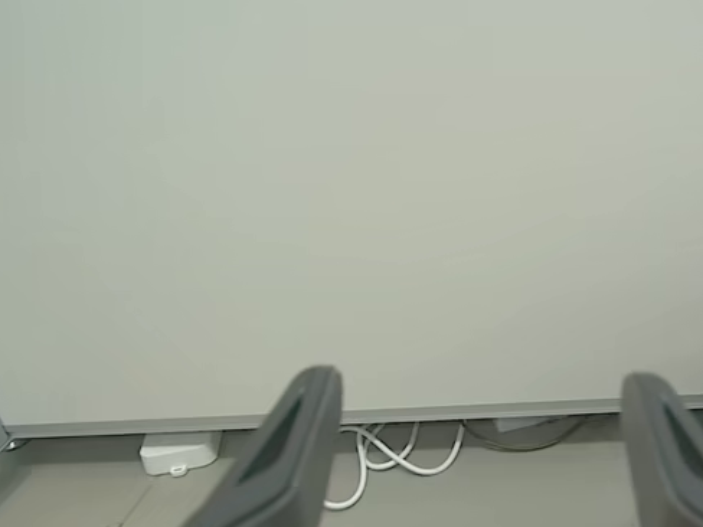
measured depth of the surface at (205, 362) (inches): 35
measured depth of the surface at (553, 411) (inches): 32
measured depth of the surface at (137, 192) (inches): 32
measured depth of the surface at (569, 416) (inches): 35
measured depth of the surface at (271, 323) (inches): 33
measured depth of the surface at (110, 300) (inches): 34
